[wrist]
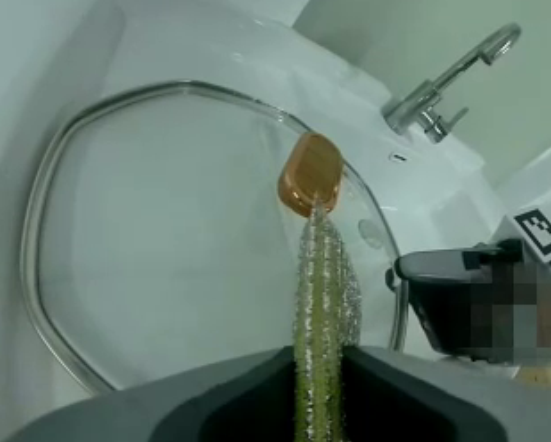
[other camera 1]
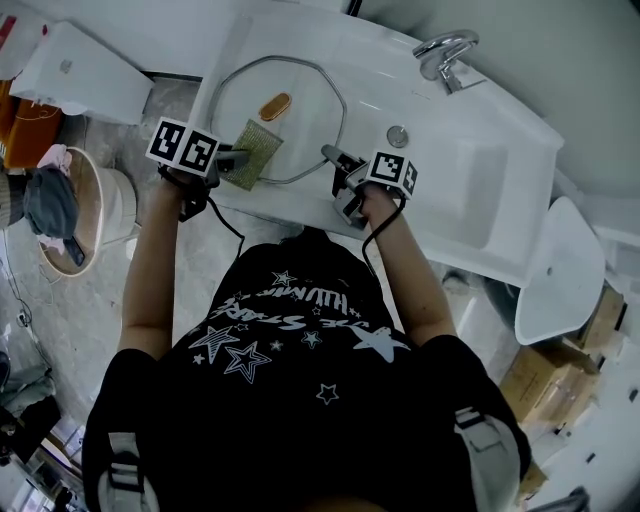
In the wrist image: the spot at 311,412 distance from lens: 7.9 centimeters
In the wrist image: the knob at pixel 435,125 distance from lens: 40.9 centimeters
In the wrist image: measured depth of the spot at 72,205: 13.5 centimeters
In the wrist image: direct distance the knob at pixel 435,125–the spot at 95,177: 49.0 centimeters
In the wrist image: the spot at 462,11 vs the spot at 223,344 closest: The spot at 223,344
